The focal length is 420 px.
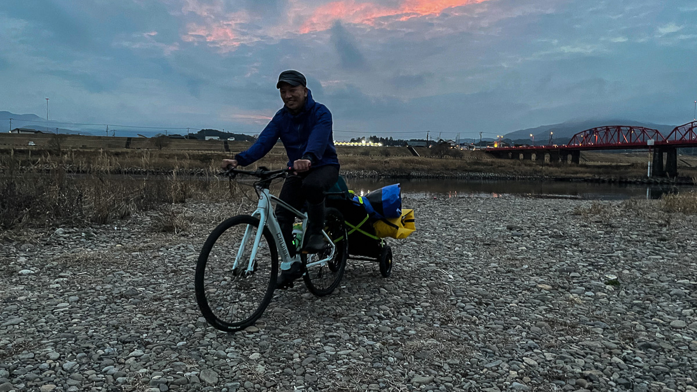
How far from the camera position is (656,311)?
16.4 feet

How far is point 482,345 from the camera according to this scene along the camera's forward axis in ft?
13.2

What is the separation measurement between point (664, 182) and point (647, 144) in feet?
51.4

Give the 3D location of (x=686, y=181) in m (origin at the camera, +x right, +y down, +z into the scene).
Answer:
(51.95, -2.23, 65.00)

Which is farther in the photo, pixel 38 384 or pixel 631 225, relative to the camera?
pixel 631 225

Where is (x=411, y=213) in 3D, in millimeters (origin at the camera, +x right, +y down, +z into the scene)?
(937, 259, 6297)

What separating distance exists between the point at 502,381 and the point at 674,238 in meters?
8.88

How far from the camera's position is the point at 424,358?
372 cm

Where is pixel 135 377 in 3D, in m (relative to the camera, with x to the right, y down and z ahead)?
(-1.59, 1.35, 3.16)

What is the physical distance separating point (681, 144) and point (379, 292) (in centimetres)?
8735

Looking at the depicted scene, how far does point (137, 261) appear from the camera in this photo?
6.75 m

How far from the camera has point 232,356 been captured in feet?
11.8

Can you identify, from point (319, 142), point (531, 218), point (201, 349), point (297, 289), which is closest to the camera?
point (201, 349)

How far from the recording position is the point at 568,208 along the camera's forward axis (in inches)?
734

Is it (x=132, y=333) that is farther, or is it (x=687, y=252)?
(x=687, y=252)

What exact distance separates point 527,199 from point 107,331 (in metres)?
26.7

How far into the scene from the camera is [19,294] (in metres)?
4.98

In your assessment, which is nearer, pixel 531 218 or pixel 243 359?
pixel 243 359

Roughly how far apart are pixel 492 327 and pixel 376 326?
123 centimetres

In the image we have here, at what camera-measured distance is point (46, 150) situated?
1184cm

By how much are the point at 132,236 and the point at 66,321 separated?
15.9ft

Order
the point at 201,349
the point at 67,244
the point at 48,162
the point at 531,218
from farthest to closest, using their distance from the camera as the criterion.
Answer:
the point at 531,218, the point at 48,162, the point at 67,244, the point at 201,349

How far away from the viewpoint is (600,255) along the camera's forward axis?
8156mm
